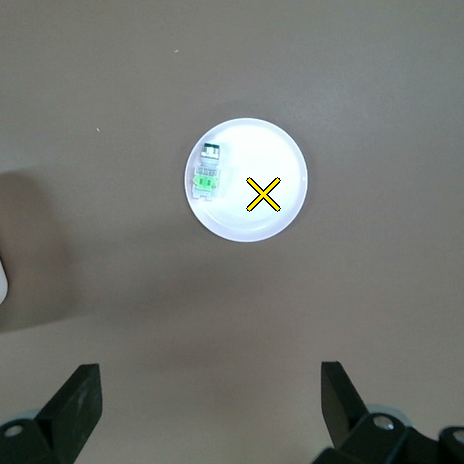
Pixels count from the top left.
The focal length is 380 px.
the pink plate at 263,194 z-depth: 58.1 cm
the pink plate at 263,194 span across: 18.6 cm
